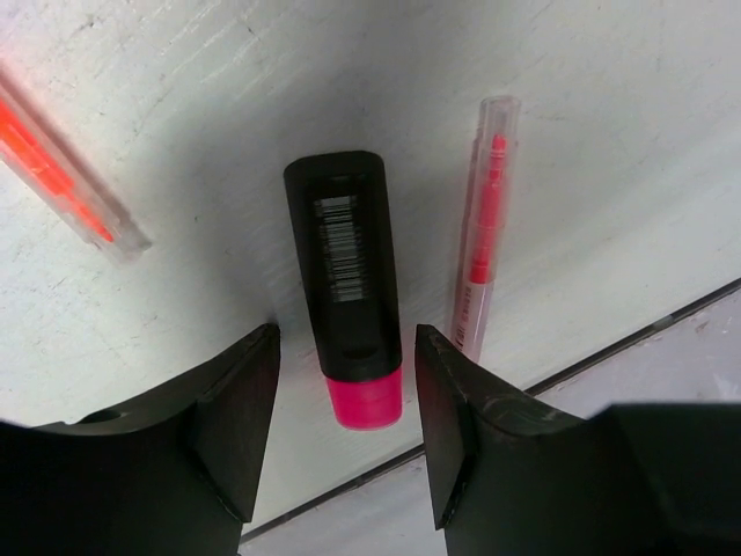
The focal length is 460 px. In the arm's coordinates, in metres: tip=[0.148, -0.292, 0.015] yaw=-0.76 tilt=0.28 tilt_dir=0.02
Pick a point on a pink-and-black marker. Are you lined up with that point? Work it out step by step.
Pink-and-black marker: at (338, 197)
Going straight down, the gripper lands at: (345, 333)
Gap right in the image ≈ -0.002 m
Gap up in the image ≈ 0.055 m
Image right, in the arm's axes = (cos(yaw), sin(yaw)) = (cos(-0.76), sin(-0.76)) = (0.725, -0.689)
Image up, in the arm's axes = (-sin(yaw), cos(yaw)) = (0.689, 0.725)
Move = gap right × image right + gap up × image up = -0.002 × (0.725, -0.689) + 0.055 × (0.689, 0.725) = (0.036, 0.041) m
Target = tip + move = (0.148, -0.292) + (0.036, 0.041) = (0.184, -0.251) m
Length of the move = √(0.036² + 0.041²) = 0.055 m
Lined up (within 0.02 m)? 0.055 ≥ 0.02, so no
